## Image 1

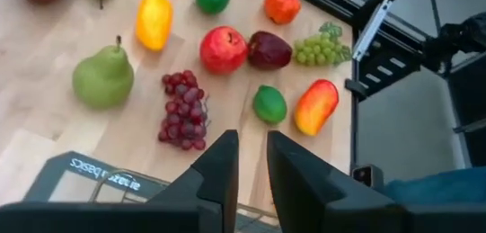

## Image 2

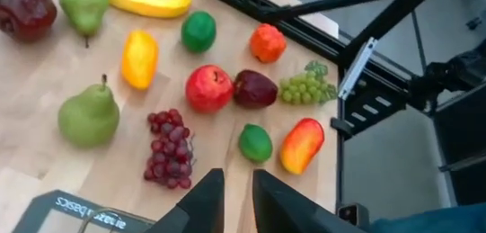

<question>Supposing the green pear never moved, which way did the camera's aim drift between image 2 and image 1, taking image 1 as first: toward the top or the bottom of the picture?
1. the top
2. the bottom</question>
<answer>1.</answer>
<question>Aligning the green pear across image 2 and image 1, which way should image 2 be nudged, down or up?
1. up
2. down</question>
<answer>1.</answer>
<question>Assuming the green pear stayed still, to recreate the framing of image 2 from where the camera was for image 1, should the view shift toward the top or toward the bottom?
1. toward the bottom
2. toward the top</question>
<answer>2.</answer>
